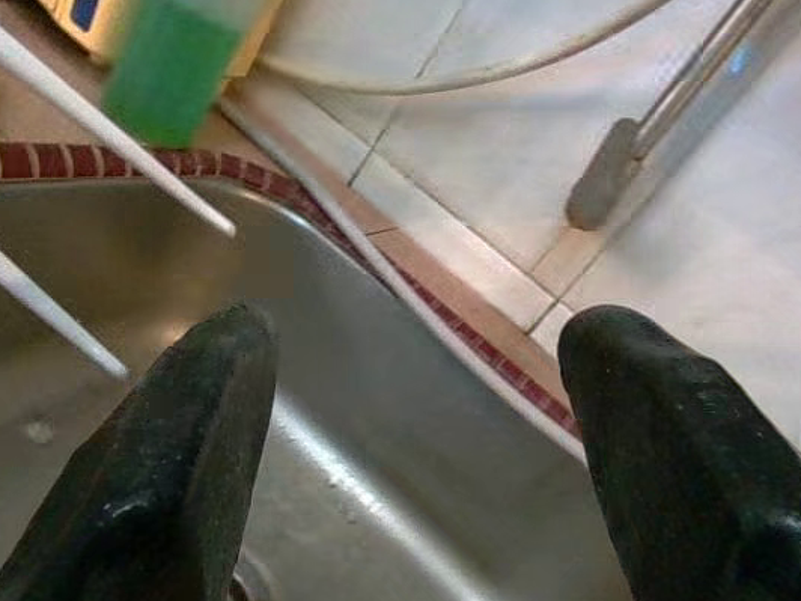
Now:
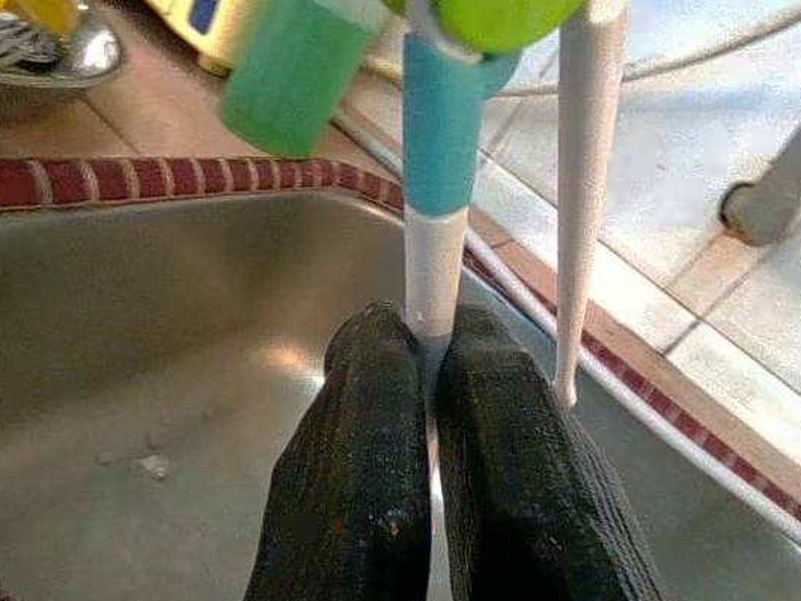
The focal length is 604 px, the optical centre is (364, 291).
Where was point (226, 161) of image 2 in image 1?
[98, 148]
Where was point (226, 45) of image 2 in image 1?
[105, 41]
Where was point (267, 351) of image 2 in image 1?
[160, 329]
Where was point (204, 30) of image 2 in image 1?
[85, 27]
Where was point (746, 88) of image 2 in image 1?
[588, 91]
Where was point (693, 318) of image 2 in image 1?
[552, 299]
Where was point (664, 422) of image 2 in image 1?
[513, 390]
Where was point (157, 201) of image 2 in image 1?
[21, 181]
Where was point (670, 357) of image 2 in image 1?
[533, 335]
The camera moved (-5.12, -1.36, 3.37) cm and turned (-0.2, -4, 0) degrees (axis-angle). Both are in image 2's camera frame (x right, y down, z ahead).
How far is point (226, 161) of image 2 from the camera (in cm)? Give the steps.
Match in image 1: (98, 148)
Lens distortion: small
Corrected for the turn = (98, 148) rotated by (0.2, 4, 0) degrees = (147, 150)
Shift in x = 147 − 226 = -79 px
Pixels from centre = 147 − 364 = -217 px
Depth = (focal length × move right − pixels from centre × move ahead) ÷ shift = (604 × (-5.12) − (-217) × 3.37) ÷ (-79) = (-3092.48 − (-731.29)) ÷ (-79) = -2361.19 ÷ (-79) = 29.9 cm
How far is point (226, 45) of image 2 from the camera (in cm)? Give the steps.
Match in image 1: (105, 41)
Lens distortion: small
Corrected for the turn = (105, 41) rotated by (0.2, 4, 0) degrees = (153, 45)
Shift in x = 153 − 226 = -73 px
Pixels from centre = 153 − 364 = -211 px
Depth = (focal length × move right − pixels from centre × move ahead) ÷ shift = (604 × (-5.12) − (-211) × 3.37) ÷ (-73) = (-3092.48 − (-711.07)) ÷ (-73) = -2381.41 ÷ (-73) = 32.6 cm
